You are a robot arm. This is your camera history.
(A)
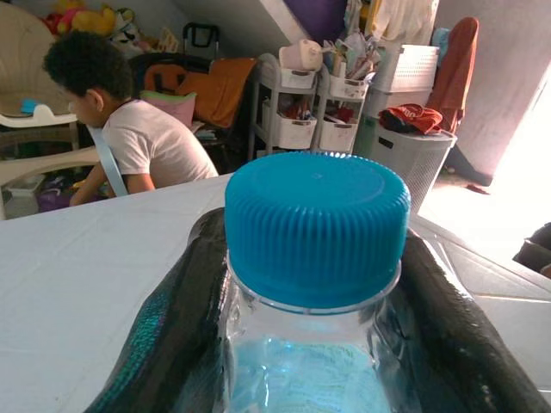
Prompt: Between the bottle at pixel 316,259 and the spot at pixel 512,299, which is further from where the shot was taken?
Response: spot at pixel 512,299

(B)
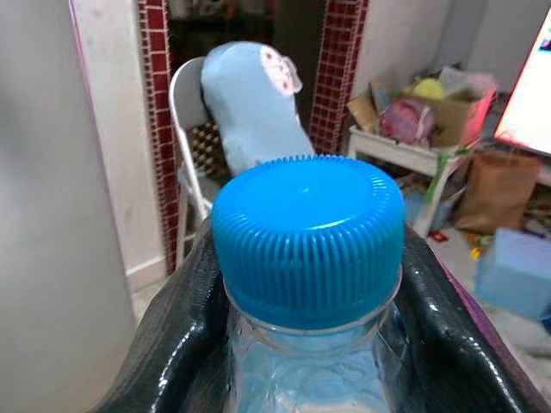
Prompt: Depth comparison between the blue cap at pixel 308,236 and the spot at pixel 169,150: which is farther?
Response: spot at pixel 169,150

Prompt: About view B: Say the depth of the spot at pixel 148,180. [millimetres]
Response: 1072

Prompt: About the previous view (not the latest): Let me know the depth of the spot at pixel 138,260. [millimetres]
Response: 355

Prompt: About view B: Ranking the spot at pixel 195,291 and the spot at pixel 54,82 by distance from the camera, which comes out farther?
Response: spot at pixel 54,82

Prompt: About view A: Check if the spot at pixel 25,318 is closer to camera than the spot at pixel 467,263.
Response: Yes.

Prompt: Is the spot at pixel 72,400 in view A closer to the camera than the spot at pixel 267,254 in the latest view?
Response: No.

